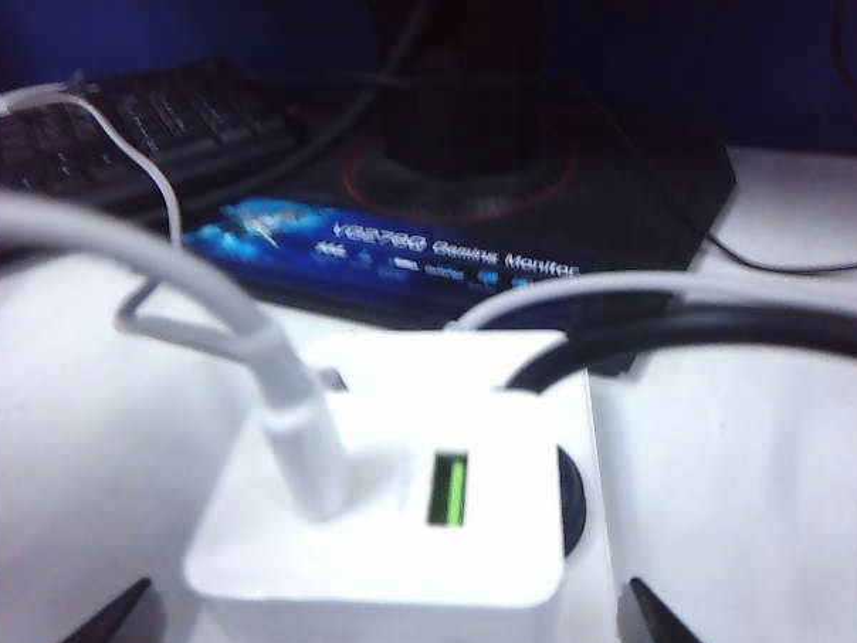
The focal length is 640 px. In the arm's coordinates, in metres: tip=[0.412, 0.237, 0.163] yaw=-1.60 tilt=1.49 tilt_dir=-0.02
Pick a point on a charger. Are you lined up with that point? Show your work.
Charger: at (395, 518)
Spot straight below the gripper: (392, 589)
Offset right in the picture ≈ 0.004 m
Offset up in the picture ≈ -0.006 m (measured parallel to the ground, though from here the point appears above the landing spot)
Picture right, in the arm's axes = (cos(yaw), sin(yaw)) = (cos(-1.60), sin(-1.60)) = (-0.029, -1.000)
Picture up, in the arm's axes = (-sin(yaw), cos(yaw)) = (1.000, -0.029)
Move = offset right × picture right + offset up × picture up = 0.004 × (-0.029, -1.000) + (-0.006) × (1.000, -0.029) = (-0.006, -0.004) m
Goal = tip + move = (0.412, 0.237) + (-0.006, -0.004) = (0.406, 0.233) m
Distance to move = √((-0.006)² + (-0.004)²) = 0.007 m
Lined up (within 0.02 m)? 0.007 < 0.02, so yes
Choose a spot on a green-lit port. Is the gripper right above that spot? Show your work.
Green-lit port: at (447, 488)
Spot straight below the gripper: (392, 589)
Offset right in the picture ≈ 0.011 m
Offset up in the picture ≈ -0.002 m
Picture right, in the arm's axes = (cos(yaw), sin(yaw)) = (cos(-1.60), sin(-1.60)) = (-0.029, -1.000)
Picture up, in the arm's axes = (-sin(yaw), cos(yaw)) = (1.000, -0.029)
Move = offset right × picture right + offset up × picture up = 0.011 × (-0.029, -1.000) + (-0.002) × (1.000, -0.029) = (-0.002, -0.011) m
Goal = tip + move = (0.412, 0.237) + (-0.002, -0.011) = (0.410, 0.226) m
Distance to move = √((-0.002)² + (-0.011)²) = 0.011 m
Lined up (within 0.02 m)? 0.011 < 0.02, so yes
